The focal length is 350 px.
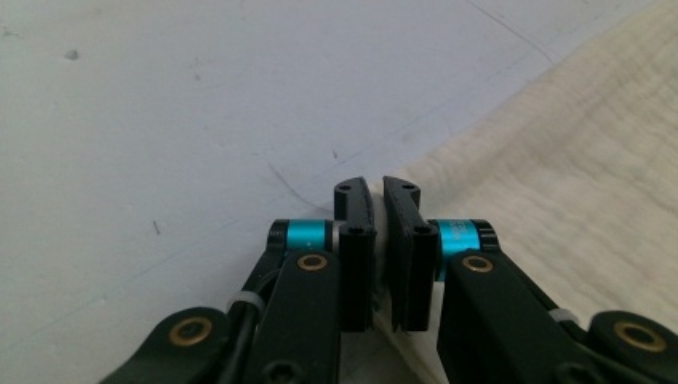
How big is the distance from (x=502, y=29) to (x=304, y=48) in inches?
4.10

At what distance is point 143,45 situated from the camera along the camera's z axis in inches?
6.26

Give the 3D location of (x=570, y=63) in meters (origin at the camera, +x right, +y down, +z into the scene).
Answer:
(0.111, -0.062, 0.165)

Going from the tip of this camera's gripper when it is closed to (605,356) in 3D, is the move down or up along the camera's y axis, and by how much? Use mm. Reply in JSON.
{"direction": "down", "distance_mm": 17}

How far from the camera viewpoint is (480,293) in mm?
62

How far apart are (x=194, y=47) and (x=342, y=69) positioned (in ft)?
0.23

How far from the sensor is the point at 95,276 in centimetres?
10.3

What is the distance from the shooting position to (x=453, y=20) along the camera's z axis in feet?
0.60

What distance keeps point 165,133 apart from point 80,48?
7.0cm

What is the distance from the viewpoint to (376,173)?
0.13 m

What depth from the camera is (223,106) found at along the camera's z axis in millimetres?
141

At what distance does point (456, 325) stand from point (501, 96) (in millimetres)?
119

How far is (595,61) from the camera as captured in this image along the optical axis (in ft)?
0.54

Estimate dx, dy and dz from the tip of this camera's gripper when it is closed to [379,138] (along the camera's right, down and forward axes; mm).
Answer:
(6, -29, 23)

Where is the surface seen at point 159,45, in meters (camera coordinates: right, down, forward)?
(-0.083, -0.068, 0.160)

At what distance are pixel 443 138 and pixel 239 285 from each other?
3.68 inches

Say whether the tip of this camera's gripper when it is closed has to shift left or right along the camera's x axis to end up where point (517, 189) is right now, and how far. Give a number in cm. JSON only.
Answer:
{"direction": "right", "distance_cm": 5.4}

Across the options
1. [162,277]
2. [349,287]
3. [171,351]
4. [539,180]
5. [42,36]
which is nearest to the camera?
[171,351]

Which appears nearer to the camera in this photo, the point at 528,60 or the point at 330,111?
the point at 330,111

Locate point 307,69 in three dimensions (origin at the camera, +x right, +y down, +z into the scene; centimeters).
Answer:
(-1.4, -5.5, 15.5)

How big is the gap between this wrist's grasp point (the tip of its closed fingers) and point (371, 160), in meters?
0.03

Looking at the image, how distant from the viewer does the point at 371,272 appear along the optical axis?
0.260 ft

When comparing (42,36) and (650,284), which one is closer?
(650,284)

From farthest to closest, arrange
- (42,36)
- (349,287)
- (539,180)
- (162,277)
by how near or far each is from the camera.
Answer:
1. (42,36)
2. (539,180)
3. (162,277)
4. (349,287)

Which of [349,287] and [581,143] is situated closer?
[349,287]

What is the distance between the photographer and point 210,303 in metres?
0.10
